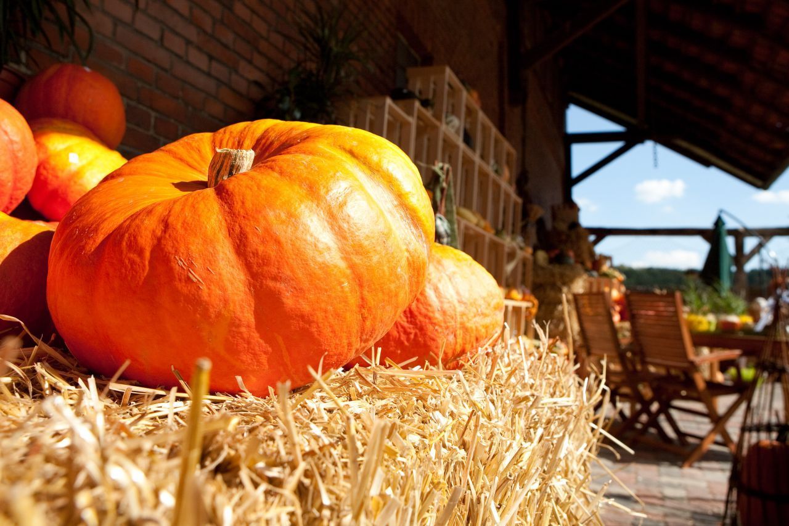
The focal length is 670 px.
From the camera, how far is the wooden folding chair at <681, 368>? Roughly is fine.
I'd estimate 3.9 metres.
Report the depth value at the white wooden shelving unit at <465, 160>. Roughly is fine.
Around 4.8 metres.
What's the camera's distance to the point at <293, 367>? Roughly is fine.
About 1.3 metres.
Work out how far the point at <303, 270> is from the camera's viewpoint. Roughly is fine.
The depth is 1.2 metres.
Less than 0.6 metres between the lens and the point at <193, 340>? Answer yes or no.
No
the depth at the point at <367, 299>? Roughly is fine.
That's 1.3 metres.
